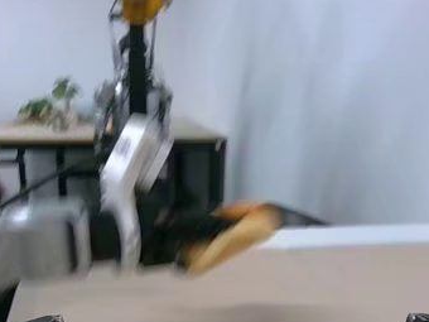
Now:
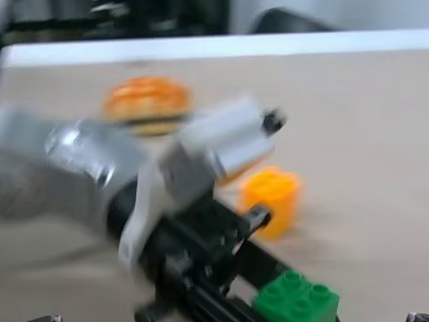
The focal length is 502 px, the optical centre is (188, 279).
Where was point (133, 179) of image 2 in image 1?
moved
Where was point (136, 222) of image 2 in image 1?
moved
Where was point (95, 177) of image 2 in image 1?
moved
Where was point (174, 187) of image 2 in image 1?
moved
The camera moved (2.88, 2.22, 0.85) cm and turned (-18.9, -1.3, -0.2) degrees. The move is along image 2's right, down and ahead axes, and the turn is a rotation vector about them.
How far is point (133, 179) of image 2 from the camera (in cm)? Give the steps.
Same point in image 1: it moved, so can't triangulate
Estimated depth ≈ 28.1 cm
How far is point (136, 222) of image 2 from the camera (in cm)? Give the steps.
Same point in image 1: it moved, so can't triangulate
Estimated depth ≈ 26.3 cm
